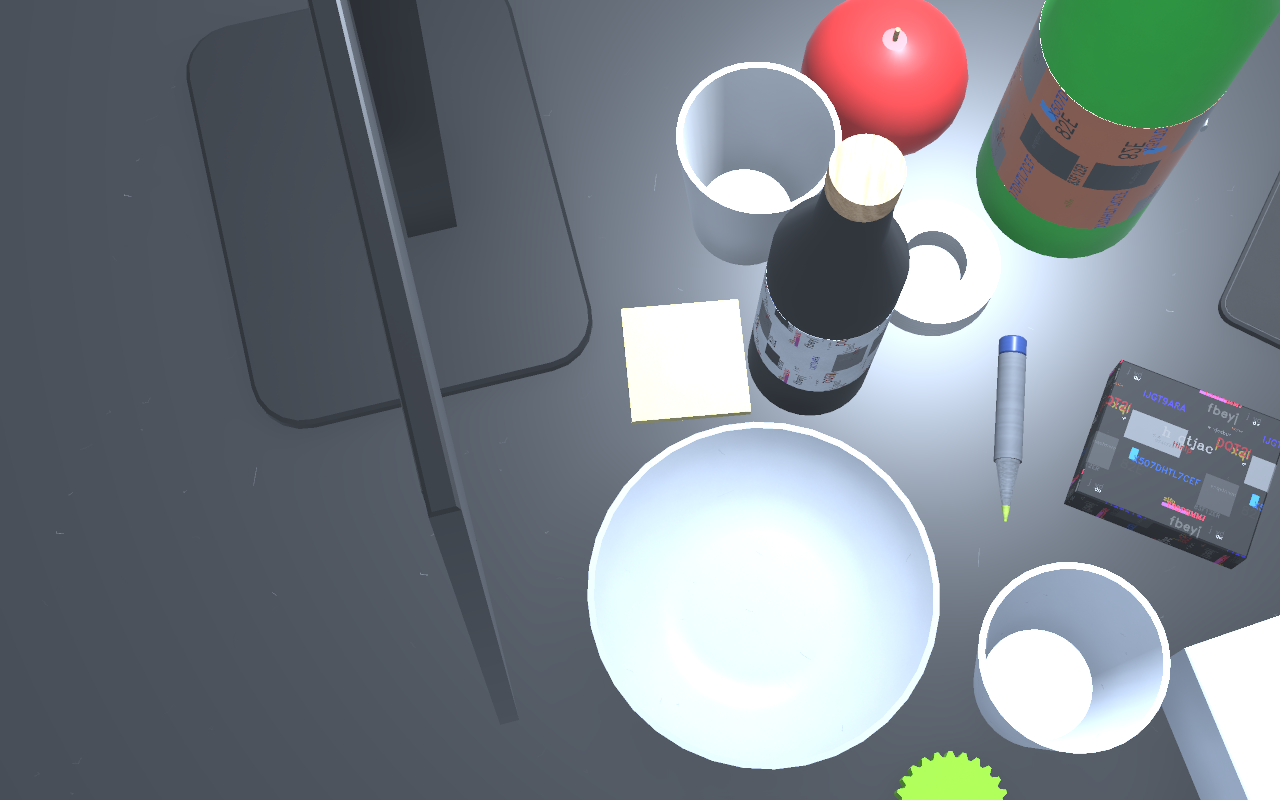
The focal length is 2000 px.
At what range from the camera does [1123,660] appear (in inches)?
35.70

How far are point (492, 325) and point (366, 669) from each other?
17.7 centimetres

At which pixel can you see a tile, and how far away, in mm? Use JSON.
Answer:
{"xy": [685, 361], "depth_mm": 983}

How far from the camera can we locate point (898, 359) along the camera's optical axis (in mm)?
991

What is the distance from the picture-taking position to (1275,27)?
104.9 cm

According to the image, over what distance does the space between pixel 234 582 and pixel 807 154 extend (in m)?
0.34

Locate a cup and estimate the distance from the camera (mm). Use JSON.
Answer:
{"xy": [1070, 660], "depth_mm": 944}

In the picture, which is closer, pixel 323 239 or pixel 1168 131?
pixel 1168 131

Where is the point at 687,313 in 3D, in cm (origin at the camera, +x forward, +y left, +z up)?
(99.0, -2.4, 4.3)

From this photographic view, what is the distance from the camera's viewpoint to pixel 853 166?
770 millimetres

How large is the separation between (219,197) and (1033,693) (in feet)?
1.53

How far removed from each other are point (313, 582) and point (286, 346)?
117 mm

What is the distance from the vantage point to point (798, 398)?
958mm

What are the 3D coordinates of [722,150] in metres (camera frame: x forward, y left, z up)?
(0.992, -0.041, 0.124)

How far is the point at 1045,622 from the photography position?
939mm

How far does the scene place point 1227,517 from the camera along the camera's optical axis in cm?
94.4

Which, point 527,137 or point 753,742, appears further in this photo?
point 527,137

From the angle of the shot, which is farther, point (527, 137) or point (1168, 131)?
point (527, 137)

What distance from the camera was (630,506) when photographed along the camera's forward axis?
37.02 inches
